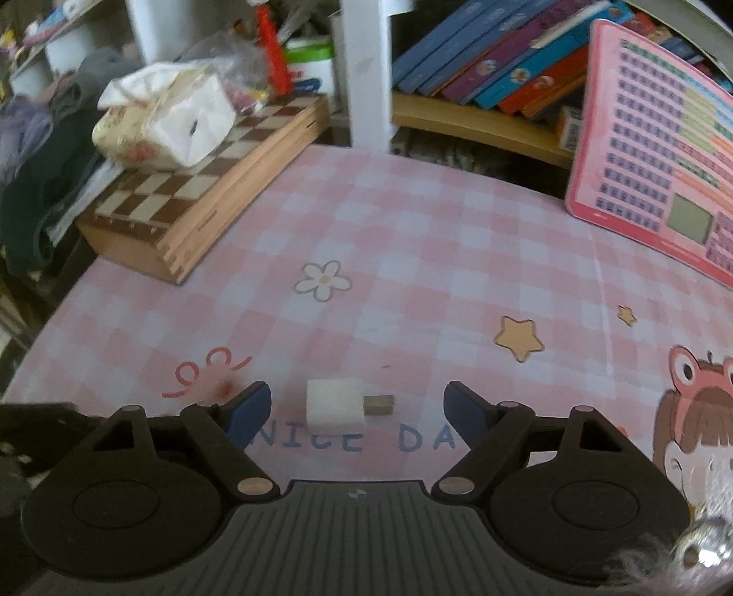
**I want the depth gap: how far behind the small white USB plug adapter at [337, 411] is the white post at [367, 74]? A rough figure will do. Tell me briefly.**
12 cm farther.

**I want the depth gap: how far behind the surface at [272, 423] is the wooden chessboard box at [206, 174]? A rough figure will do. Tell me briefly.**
7 cm farther.

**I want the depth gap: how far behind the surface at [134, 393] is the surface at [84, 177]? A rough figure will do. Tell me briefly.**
8 cm farther.

